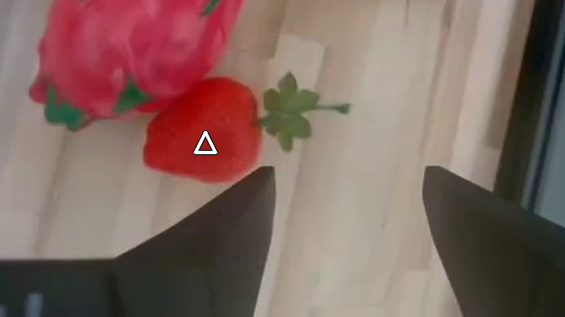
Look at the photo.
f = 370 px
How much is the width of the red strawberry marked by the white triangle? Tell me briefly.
Something like 38 millimeters.

